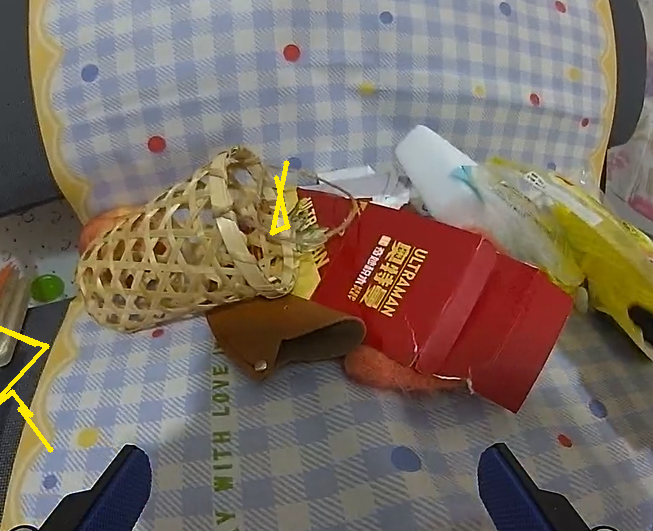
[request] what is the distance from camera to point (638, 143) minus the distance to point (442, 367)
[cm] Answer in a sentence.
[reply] Point (638, 143) sits deeper in the scene than point (442, 367), by 35.8 centimetres.
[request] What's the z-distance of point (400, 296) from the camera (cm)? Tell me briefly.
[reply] The distance between the lens and point (400, 296) is 21.9 centimetres.
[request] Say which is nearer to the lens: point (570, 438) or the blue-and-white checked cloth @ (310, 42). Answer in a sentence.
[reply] Between the blue-and-white checked cloth @ (310, 42) and point (570, 438), the nearer to the camera turns out to be point (570, 438).
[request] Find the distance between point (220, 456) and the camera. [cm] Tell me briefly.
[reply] The picture puts point (220, 456) at a depth of 18.9 centimetres.
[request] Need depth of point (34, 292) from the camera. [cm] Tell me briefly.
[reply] Measured from the camera, point (34, 292) is 45.7 centimetres away.
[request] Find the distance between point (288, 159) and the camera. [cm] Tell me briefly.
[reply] Point (288, 159) is at a depth of 34.9 centimetres.
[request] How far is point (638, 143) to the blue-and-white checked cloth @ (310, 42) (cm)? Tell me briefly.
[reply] Straight-line distance, point (638, 143) to the blue-and-white checked cloth @ (310, 42): 60.6 centimetres.
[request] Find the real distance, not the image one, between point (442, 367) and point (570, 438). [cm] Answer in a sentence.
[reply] Measured point to point, point (442, 367) and point (570, 438) are 8.8 centimetres apart.
